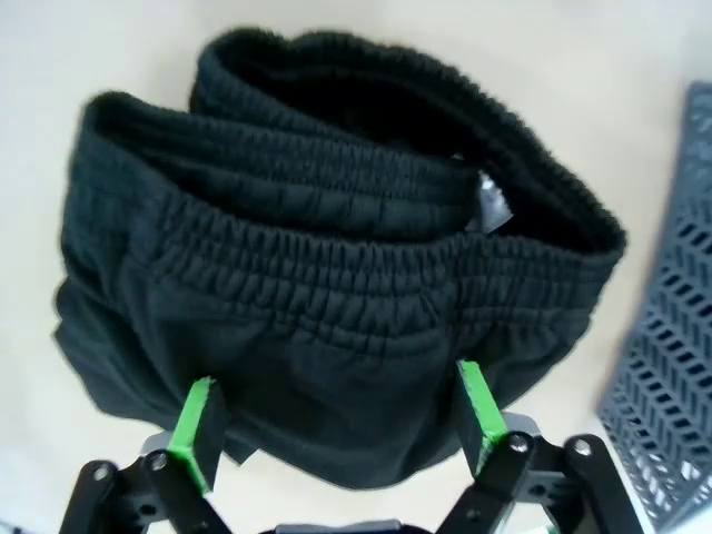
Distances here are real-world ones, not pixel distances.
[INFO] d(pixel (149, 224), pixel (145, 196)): 0.8 centimeters
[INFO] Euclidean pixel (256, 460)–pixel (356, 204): 22.8 centimeters
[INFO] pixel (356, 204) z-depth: 11.5 centimeters
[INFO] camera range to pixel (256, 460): 26.7 centimeters
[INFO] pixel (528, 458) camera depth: 8.4 centimeters
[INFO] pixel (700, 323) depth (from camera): 17.7 centimeters
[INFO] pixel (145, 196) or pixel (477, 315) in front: pixel (145, 196)
